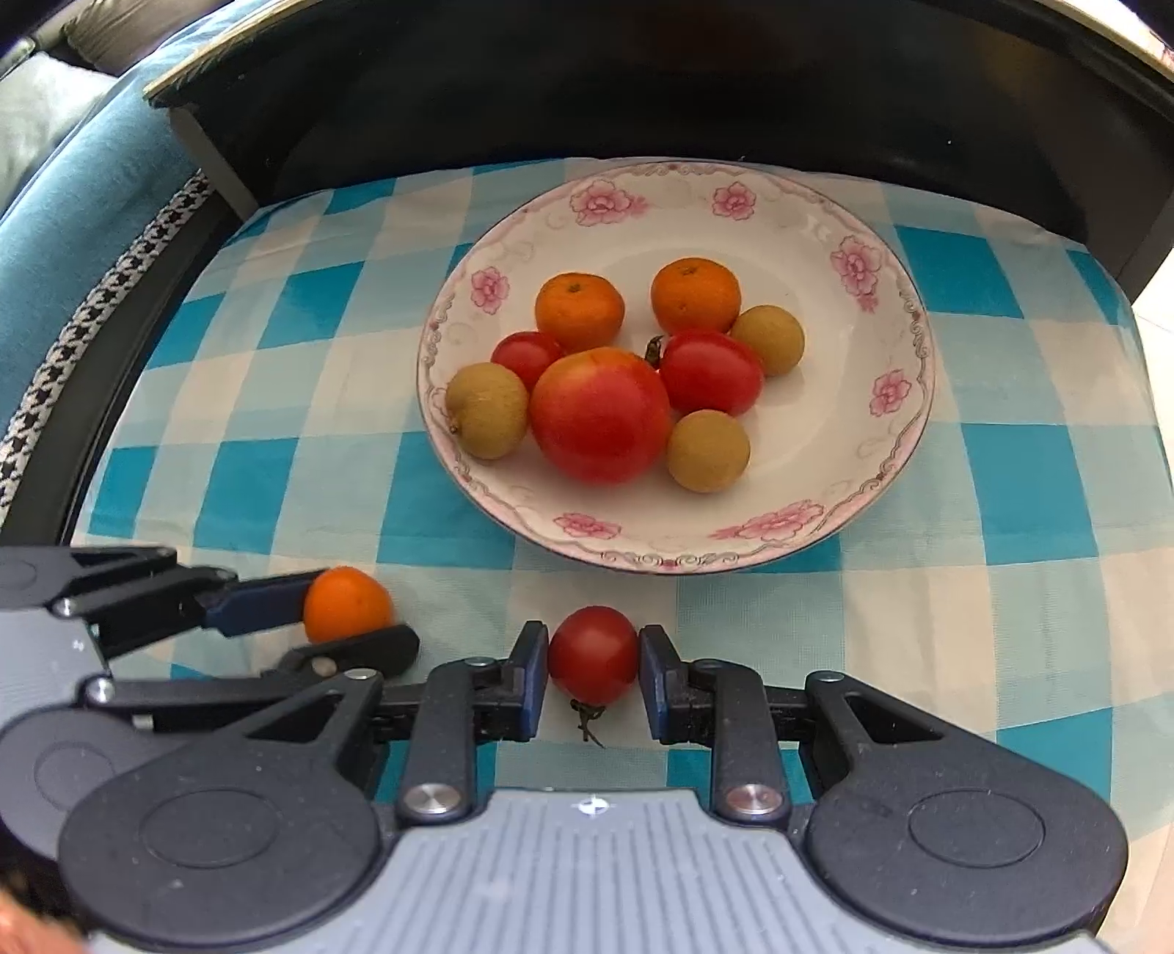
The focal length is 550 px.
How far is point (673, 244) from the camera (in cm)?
21.3
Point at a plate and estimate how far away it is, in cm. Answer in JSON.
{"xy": [866, 243], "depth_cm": 17.2}
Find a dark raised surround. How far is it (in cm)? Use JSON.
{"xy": [661, 96], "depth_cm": 21.0}
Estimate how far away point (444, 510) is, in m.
0.200
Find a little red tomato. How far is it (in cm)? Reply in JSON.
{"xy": [593, 654], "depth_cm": 13.1}
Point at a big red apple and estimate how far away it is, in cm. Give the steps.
Position in the image: (600, 415)
Opposite edges: (535, 438), (667, 398)
Size in pixels = √((667 − 535)² + (438 − 398)²) = 138 px
Real size ≈ 4.2 cm
Depth = focal length × real size / size in pixels = 550 × 4.2 / 138 = 16.7 cm
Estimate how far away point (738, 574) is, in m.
0.172
